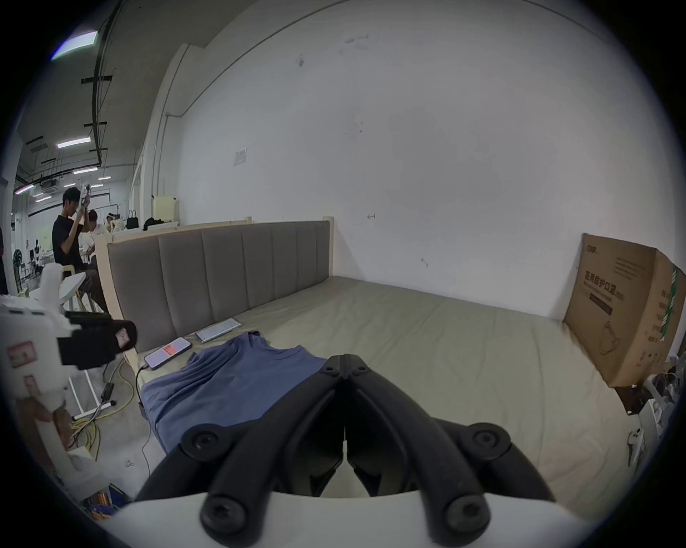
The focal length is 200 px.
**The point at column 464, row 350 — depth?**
Depth: 555 millimetres.

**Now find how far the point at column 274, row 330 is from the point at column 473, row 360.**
About 659 millimetres apart.

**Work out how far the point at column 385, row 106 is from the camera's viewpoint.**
Depth: 912 millimetres.

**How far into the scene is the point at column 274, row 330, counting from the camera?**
661 millimetres or so.

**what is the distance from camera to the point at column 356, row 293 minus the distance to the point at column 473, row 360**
By about 526 millimetres.

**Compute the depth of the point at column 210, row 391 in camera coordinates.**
The point at column 210, row 391 sits about 357 millimetres away.

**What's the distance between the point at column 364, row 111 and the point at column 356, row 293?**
Somewhere around 1104 millimetres.

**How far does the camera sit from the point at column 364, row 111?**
983 millimetres, roughly.

